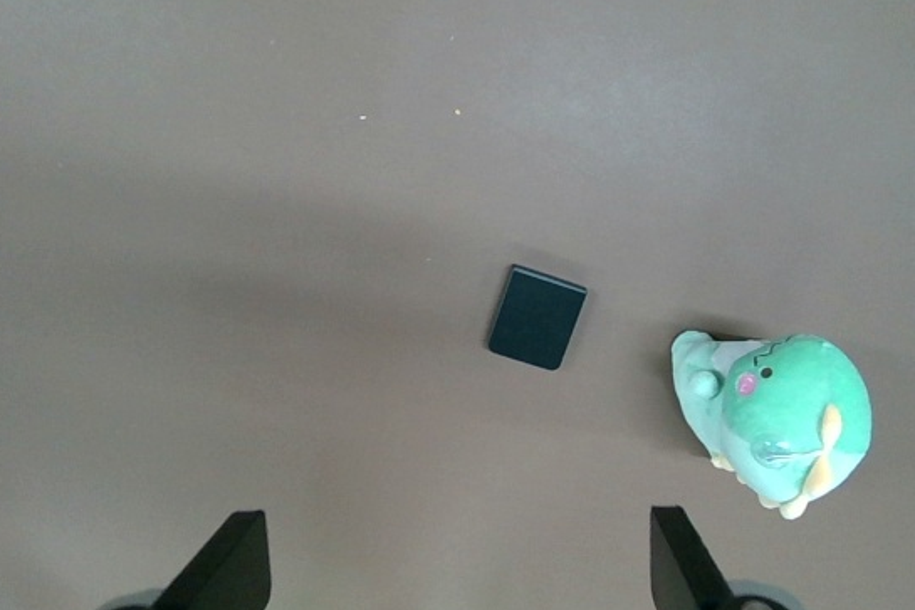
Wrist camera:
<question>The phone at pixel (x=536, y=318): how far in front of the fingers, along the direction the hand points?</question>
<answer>Measured along the approach axis, the fingertips are short of the phone at pixel (x=536, y=318) by 43.4cm.</answer>
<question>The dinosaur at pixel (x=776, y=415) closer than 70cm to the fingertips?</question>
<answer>Yes.</answer>
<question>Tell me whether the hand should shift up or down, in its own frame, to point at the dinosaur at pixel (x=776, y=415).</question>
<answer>In gripper coordinates, pointing straight at the dinosaur at pixel (x=776, y=415) requires the gripper to move down.</answer>
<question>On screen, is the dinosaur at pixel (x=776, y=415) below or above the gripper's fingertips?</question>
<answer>The dinosaur at pixel (x=776, y=415) appears above the gripper's fingertips in the photo.</answer>
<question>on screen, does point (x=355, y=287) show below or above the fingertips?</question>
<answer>Point (x=355, y=287) appears above the fingertips in the shot.</answer>
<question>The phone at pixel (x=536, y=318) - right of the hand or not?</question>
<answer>Yes.</answer>
